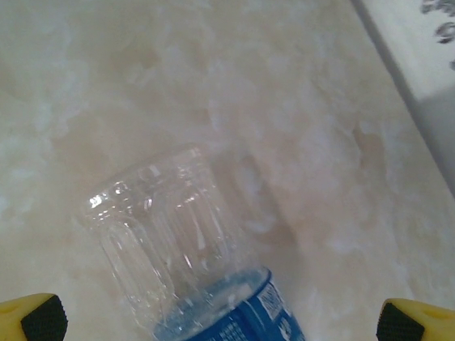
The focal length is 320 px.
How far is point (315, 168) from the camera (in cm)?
22.3
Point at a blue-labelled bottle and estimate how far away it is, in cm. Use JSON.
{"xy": [218, 323], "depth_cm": 12.7}
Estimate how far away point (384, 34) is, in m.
0.261
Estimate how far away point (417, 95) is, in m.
0.261
